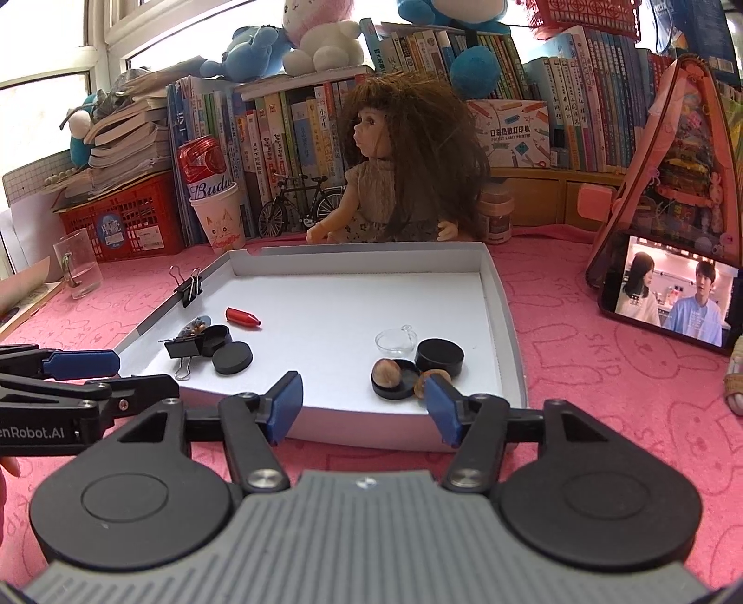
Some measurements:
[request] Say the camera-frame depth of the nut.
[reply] 219 mm
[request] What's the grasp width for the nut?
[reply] 20 mm
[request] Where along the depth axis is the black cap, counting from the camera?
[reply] 228 mm
